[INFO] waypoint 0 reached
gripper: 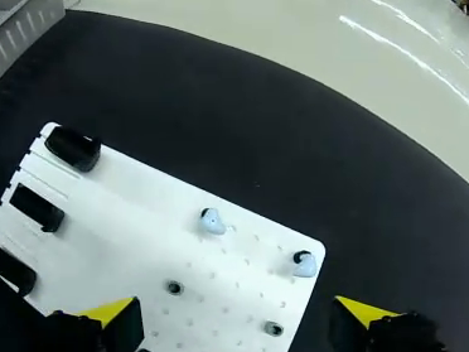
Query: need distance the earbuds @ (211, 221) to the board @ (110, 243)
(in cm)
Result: ~8.7 cm
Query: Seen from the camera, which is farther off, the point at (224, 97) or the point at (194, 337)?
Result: the point at (224, 97)
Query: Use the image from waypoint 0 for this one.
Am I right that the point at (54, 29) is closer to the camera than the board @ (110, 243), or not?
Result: no
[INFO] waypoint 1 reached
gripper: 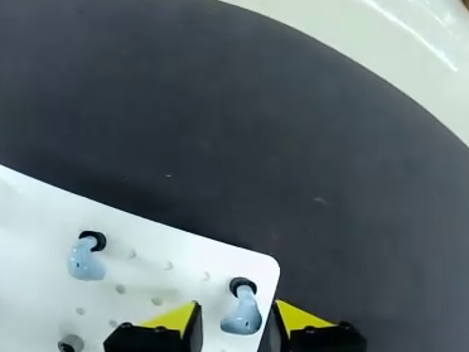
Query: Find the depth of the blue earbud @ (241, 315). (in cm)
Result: ~9.5 cm
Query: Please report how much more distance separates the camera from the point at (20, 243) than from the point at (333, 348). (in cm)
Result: ~4.2 cm
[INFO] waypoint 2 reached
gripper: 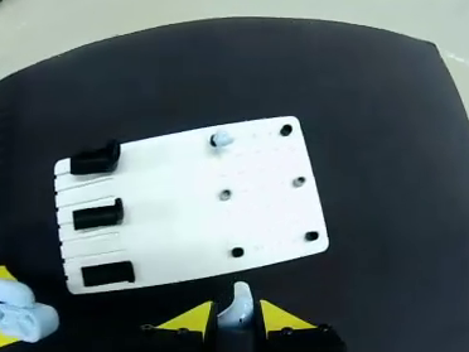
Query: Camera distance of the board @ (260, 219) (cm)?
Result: ~27.2 cm
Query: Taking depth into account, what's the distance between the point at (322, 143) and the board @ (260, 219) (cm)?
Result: ~11.7 cm
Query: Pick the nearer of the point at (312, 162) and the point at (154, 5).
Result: the point at (312, 162)
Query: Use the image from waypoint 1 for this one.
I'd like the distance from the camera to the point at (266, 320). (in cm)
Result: ~12.9 cm
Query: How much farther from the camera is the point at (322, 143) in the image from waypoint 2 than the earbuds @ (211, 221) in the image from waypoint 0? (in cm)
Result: 12.7 cm
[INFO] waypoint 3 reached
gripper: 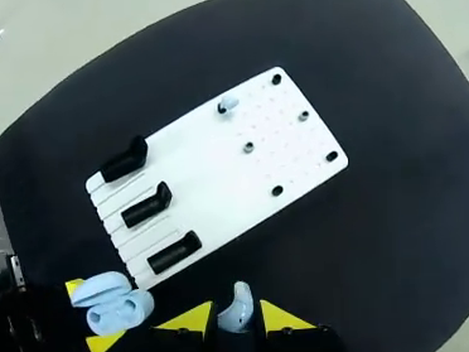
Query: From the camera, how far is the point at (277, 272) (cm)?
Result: ~28.5 cm
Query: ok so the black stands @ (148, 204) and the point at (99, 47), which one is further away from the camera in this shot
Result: the point at (99, 47)
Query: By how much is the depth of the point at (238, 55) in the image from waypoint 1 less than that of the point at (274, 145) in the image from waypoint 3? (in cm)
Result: 13.6 cm
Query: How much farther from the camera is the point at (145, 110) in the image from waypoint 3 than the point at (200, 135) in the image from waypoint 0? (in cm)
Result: 9.0 cm
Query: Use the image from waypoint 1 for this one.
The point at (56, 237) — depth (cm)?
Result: ~11.9 cm
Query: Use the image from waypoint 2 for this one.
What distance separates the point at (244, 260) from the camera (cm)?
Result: ~26.1 cm
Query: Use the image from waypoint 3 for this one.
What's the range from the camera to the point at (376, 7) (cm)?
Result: ~36.7 cm
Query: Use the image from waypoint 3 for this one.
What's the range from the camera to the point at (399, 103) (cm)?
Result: ~32.7 cm
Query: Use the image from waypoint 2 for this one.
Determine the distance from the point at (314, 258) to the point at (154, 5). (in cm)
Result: ~43.6 cm
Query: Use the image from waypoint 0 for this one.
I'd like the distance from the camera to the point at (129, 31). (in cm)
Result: ~29.9 cm
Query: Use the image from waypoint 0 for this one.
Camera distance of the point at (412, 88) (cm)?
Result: ~30.2 cm
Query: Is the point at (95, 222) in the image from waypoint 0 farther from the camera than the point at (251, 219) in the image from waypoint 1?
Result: yes
